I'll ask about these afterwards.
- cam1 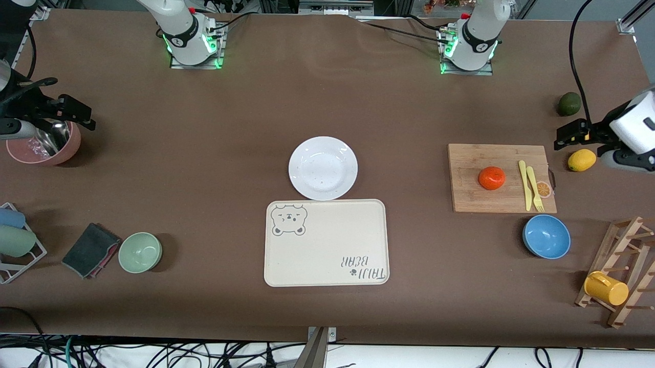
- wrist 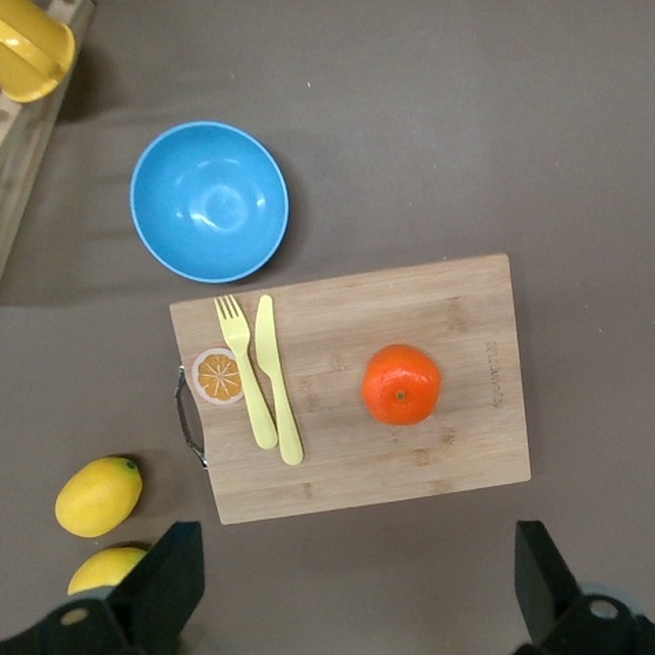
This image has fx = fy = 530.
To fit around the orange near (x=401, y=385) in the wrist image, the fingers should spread 0.069 meters.
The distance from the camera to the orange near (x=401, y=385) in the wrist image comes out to 0.466 meters.
